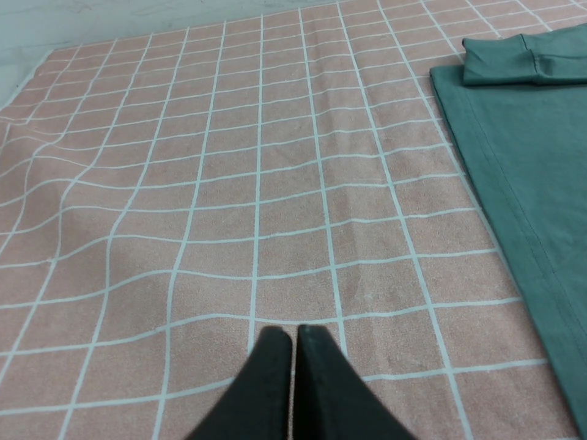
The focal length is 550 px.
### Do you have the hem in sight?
yes

